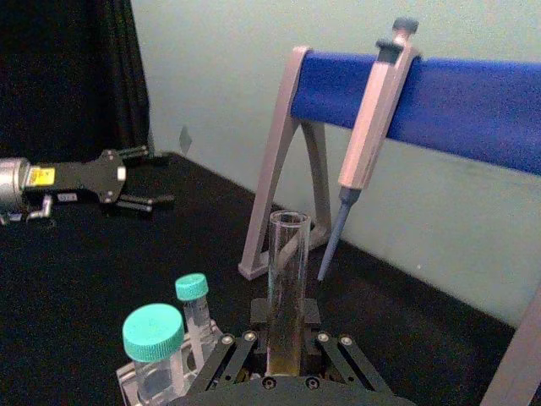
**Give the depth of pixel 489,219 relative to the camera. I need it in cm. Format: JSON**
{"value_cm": 35.8}

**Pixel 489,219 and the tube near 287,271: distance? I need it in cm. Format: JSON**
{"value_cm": 32.4}

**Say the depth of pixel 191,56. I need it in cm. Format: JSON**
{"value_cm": 71.4}

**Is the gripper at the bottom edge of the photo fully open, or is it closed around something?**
It is closed around an object held between its fingers.

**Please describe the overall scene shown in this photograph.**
The photograph shows a laboratory-style setup on a black surface, with a gripper in the foreground holding a clear glass tube upright. Two containers with teal lids stand to the left of the gripper, and a pipette hangs from a blue and grey rack on the right. Another robotic gripper extends into view from the left, in front of a pale wall and a dark curtain.

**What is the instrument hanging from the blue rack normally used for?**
It is a pipette, which is normally used to measure and transfer small volumes of liquid.

